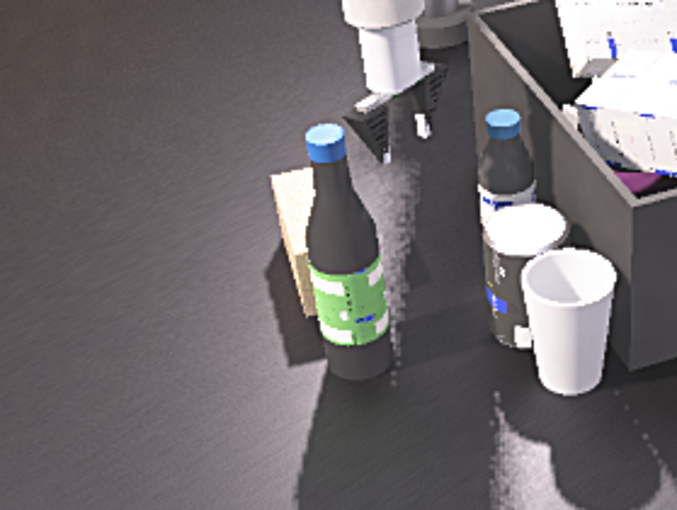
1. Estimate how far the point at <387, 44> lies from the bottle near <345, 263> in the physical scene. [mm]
178 mm.
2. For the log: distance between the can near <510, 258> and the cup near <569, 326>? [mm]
84 mm.
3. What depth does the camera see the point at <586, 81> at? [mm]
1341 mm.
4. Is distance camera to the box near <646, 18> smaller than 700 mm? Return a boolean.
False
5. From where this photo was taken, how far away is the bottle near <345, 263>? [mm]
1028 mm.
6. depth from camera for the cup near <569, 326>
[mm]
996 mm.
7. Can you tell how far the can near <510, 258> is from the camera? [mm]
1046 mm.
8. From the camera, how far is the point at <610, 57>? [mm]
1154 mm.
